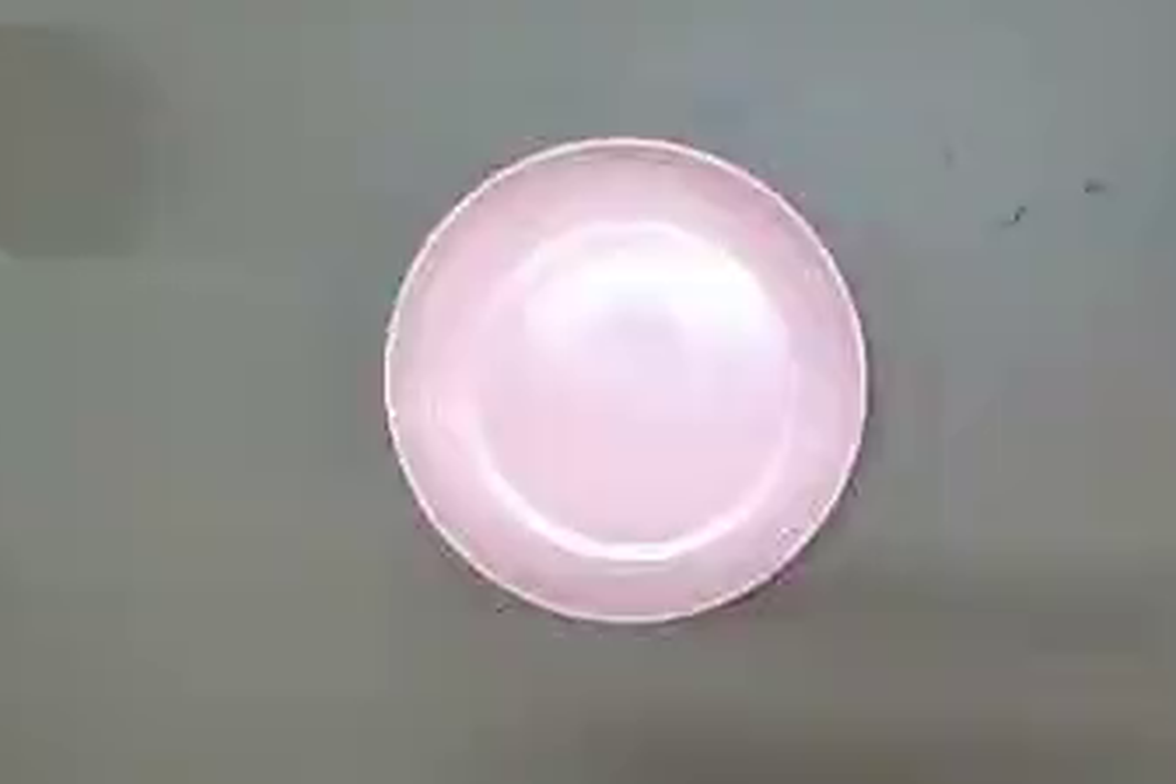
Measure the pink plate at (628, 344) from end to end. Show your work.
Physical span ~ 19.8 cm
Opposite edges: (626, 141), (626, 621)
Span in the image = 621 - 141 = 480 px
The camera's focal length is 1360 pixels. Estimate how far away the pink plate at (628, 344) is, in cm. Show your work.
Distance = focal length * physical span / span in the image = 1360 * 19.8 / 480 = 56.1 cm
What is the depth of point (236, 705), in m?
0.607
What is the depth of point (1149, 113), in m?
0.554
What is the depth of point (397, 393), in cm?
56.2
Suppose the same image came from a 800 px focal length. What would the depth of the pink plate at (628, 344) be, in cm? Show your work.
Distance = focal length * physical span / span in the image = 800 * 19.8 / 480 = 33.0 cm
